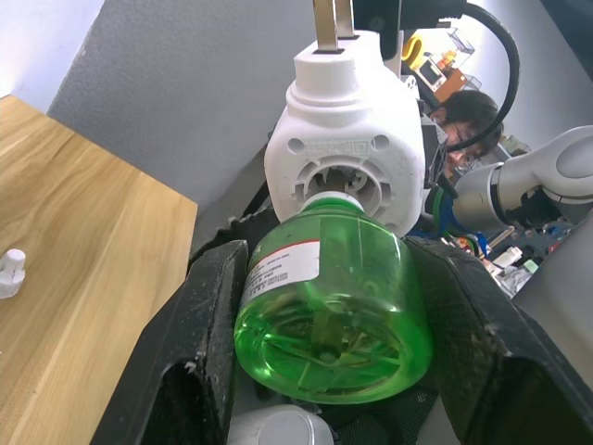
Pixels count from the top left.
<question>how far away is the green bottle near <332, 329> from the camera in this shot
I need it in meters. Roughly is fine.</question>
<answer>0.07m</answer>
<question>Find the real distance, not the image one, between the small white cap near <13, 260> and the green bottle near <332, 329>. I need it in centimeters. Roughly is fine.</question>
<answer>31cm</answer>
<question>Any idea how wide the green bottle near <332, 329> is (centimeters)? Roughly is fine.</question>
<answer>4cm</answer>
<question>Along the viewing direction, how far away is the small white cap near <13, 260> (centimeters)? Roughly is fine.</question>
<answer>28cm</answer>
